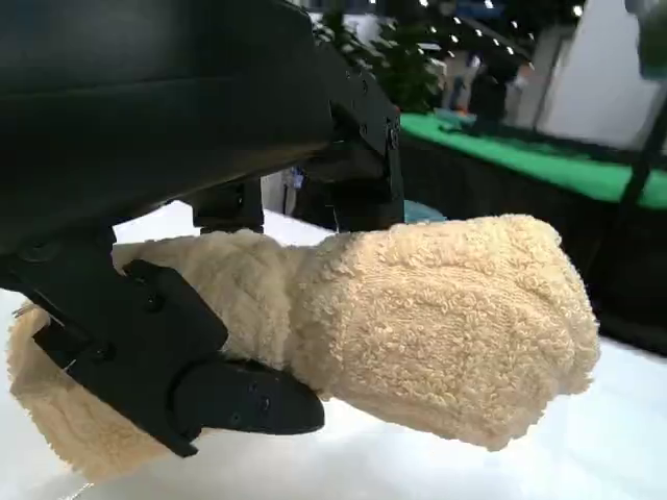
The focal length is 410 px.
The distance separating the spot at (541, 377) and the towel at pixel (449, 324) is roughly 2.6cm.
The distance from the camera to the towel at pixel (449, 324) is 9.9cm.
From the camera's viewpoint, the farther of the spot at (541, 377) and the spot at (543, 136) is the spot at (543, 136).
